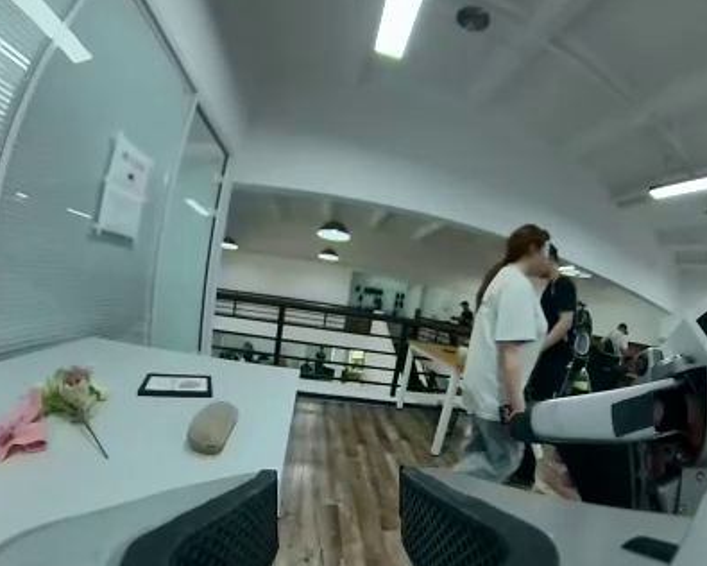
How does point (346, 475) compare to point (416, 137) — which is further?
point (416, 137)

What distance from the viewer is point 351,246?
460.7cm

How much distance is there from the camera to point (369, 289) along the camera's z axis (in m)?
4.609

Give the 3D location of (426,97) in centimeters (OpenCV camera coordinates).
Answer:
(87.4, -221.5, 299.6)

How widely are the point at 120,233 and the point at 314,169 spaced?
203.4 cm

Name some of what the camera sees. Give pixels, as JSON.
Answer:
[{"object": "small tan glasses case", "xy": [215, 427]}]

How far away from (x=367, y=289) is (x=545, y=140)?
3.442 m

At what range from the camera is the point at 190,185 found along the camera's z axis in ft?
6.185

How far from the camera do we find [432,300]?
4745 millimetres

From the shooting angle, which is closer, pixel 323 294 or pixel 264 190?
pixel 264 190

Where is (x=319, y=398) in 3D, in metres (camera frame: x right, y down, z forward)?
(-0.342, 1.178, 2.583)

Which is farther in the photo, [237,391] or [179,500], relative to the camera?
[237,391]

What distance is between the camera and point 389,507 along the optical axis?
114.5 cm

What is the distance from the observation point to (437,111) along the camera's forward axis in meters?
3.012

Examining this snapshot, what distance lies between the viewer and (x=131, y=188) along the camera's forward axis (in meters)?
1.146

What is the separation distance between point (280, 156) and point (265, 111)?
0.591 meters

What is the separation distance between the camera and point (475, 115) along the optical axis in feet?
10.098

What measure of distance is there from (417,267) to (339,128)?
2.672 meters
